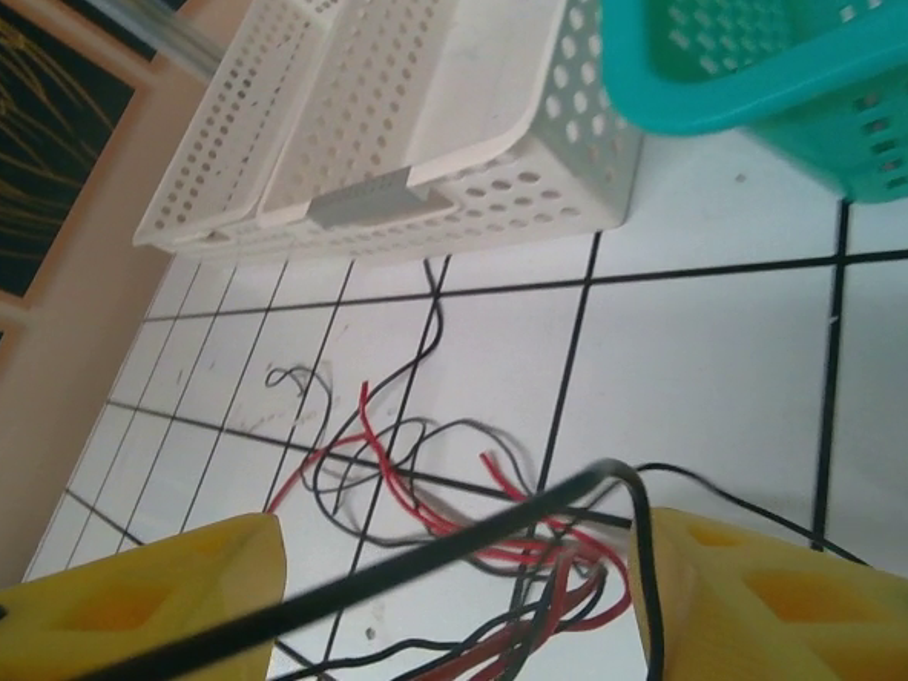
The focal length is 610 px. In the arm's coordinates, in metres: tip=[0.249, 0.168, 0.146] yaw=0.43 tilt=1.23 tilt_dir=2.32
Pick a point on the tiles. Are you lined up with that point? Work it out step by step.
Tiles: at (689, 361)
Where the gripper would land if lowered vertically: (766, 644)
Gap right in the picture ≈ 0.004 m
Gap up in the picture ≈ 0.094 m
Picture right, in the arm's axes = (cos(yaw), sin(yaw)) = (cos(0.43), sin(0.43)) = (0.909, 0.417)
Picture up, in the arm's axes = (-sin(yaw), cos(yaw)) = (-0.417, 0.909)
Move = gap right × picture right + gap up × picture up = 0.004 × (0.909, 0.417) + 0.094 × (-0.417, 0.909) = (-0.036, 0.087) m
Target = tip + move = (0.249, 0.168) + (-0.036, 0.087) = (0.213, 0.255) m
Length of the move = √((-0.036)² + 0.087²) = 0.094 m
Lined up (within 0.02 m)? 0.094 ≥ 0.02, so no
